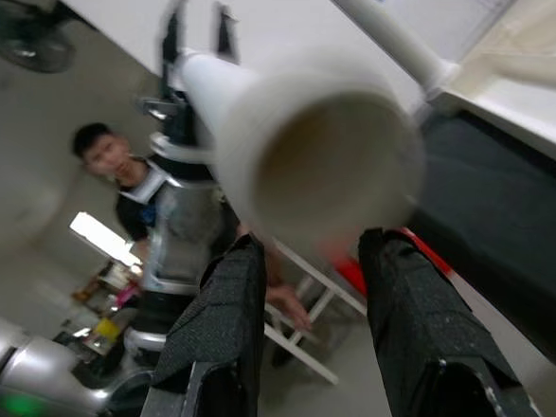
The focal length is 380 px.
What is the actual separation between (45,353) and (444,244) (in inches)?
14.16

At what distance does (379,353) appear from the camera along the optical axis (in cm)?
8.1

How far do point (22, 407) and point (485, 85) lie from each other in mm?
536

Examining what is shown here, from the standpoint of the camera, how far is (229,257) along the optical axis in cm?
8.2

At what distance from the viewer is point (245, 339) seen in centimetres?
6.4

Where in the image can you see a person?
[118,167]

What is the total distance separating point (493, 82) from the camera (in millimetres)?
407

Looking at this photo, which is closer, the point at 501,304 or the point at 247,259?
the point at 247,259

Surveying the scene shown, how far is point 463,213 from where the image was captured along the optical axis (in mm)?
339

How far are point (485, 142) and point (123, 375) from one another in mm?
412

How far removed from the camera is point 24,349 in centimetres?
31.8

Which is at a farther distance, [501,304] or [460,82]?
[460,82]

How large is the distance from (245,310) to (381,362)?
0.03 metres

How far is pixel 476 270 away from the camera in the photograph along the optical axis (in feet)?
0.92

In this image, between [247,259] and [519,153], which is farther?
[519,153]

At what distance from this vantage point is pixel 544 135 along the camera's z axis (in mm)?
288

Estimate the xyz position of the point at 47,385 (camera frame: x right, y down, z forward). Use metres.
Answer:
(-0.191, 0.146, 0.314)

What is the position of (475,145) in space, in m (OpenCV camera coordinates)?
(0.208, -0.066, 0.397)
